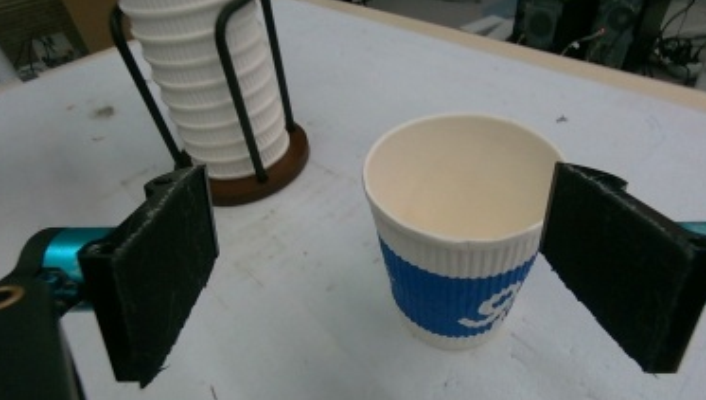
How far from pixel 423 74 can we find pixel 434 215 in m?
0.249

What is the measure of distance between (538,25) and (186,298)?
164.9 cm

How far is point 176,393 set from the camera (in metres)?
0.193

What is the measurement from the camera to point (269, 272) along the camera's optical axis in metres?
0.243

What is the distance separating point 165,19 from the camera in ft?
0.732

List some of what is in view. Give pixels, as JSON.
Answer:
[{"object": "cup", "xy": [460, 232]}]

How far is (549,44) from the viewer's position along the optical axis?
4.748 ft

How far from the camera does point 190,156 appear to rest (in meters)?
0.297

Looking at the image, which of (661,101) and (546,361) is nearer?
(546,361)

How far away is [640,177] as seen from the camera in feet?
0.897

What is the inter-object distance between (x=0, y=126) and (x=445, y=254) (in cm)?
50.3

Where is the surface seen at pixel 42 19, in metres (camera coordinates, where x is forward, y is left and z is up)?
(1.965, 1.503, 0.871)

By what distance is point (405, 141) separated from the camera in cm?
18.3

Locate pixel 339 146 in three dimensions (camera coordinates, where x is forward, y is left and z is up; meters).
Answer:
(0.333, 0.011, 0.043)

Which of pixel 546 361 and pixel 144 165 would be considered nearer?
pixel 546 361

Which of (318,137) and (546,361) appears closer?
(546,361)

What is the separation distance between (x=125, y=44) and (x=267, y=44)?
90 mm

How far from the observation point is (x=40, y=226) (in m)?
0.298
